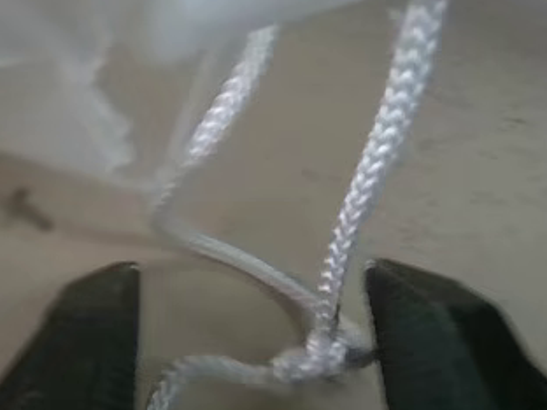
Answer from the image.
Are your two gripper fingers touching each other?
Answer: No
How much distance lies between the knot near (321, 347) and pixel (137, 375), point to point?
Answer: 29 mm
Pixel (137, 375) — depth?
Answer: 95 mm
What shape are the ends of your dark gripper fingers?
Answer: They are wedge-shaped, with slanted outer edges.
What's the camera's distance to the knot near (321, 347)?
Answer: 108 mm
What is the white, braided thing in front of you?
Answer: A cord
